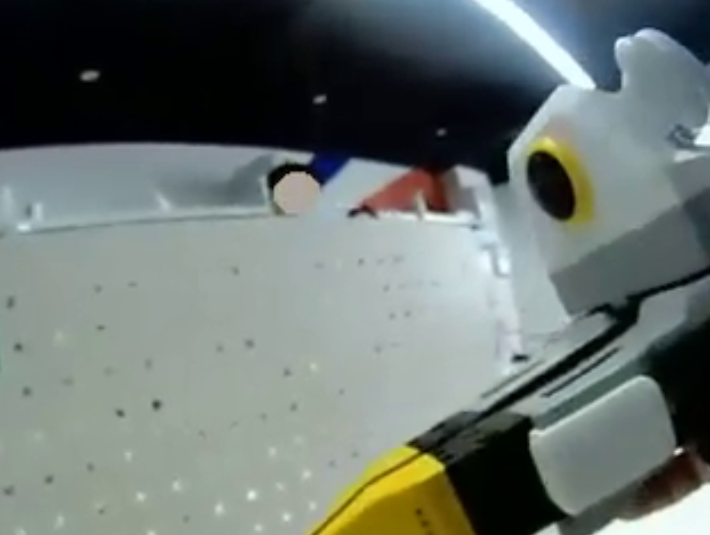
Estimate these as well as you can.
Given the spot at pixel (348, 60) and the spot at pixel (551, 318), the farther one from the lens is the spot at pixel (551, 318).
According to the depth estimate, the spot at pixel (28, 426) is 20.8 cm from the camera.
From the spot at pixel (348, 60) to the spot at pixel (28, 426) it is 317.9 cm.
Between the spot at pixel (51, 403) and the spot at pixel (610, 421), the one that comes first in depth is the spot at pixel (610, 421).
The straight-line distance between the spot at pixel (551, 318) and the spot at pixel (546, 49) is 282.3 cm.
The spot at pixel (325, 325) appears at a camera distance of 38.0 cm.
